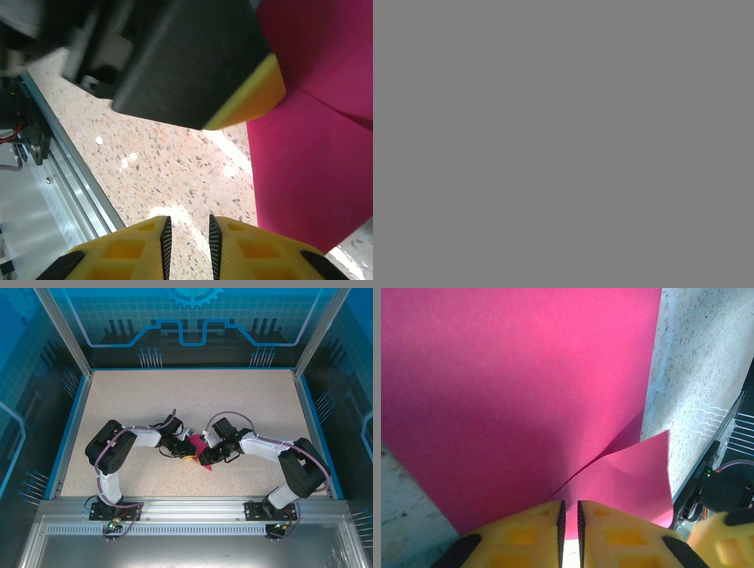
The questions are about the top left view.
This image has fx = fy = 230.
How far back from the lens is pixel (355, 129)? 9.2 centimetres.
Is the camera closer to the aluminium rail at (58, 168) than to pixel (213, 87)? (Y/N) N.
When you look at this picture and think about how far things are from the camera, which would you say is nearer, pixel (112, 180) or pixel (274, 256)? Pixel (274, 256).
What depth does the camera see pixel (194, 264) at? 16.6 centimetres.
